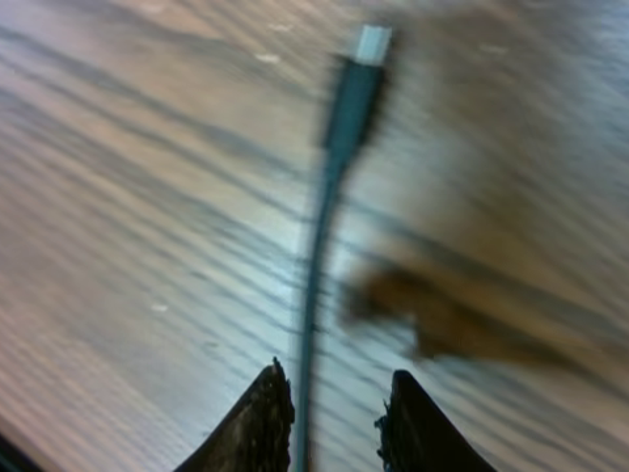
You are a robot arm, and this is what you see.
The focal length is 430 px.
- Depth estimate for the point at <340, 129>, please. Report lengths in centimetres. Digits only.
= 9.9
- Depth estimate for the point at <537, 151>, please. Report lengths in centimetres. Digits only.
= 8.3
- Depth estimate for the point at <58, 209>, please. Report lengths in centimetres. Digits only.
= 14.5
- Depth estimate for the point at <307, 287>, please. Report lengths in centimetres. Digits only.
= 11.6
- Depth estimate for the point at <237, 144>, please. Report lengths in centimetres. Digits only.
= 11.1
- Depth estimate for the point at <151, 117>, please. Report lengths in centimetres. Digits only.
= 11.9
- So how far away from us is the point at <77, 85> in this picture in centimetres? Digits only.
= 12.6
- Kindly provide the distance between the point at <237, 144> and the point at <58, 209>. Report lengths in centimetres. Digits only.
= 7.4
